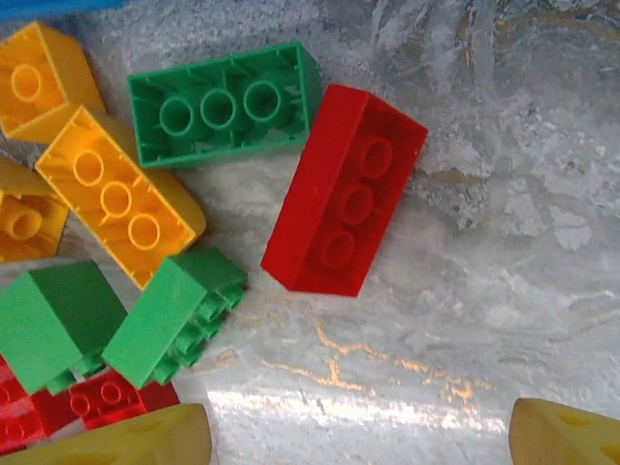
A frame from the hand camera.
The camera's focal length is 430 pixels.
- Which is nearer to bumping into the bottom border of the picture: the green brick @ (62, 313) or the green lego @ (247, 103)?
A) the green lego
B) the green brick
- B) the green brick
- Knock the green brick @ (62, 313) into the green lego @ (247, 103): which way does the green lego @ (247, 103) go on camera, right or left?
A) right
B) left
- A) right
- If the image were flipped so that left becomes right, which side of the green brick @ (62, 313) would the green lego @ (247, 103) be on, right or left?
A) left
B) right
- A) left
